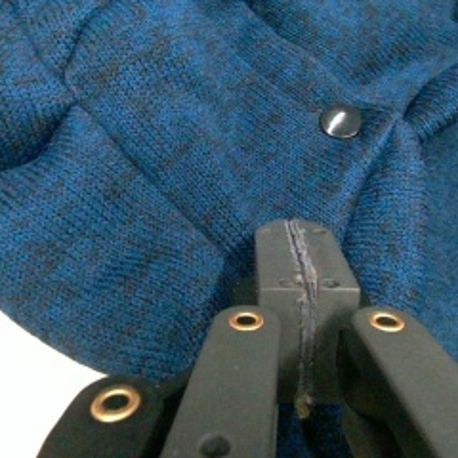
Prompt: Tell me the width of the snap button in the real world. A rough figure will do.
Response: 12 mm

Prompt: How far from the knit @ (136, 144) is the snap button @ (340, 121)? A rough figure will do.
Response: 60 mm

